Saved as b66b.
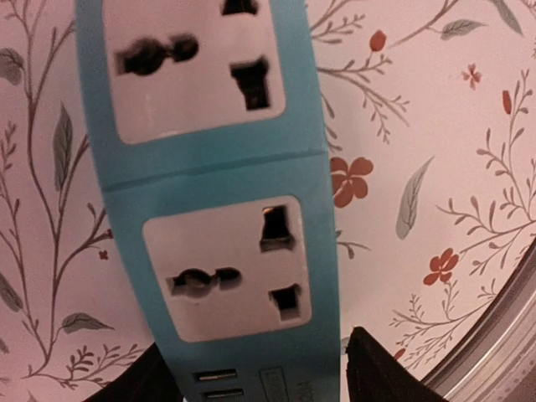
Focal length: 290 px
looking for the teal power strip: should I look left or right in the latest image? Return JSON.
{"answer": "left"}
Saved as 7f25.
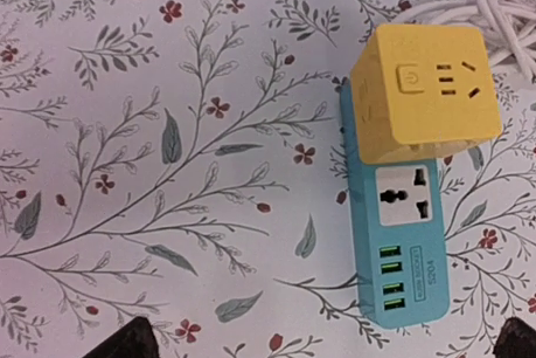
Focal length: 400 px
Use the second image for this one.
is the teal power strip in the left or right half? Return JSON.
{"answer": "right"}
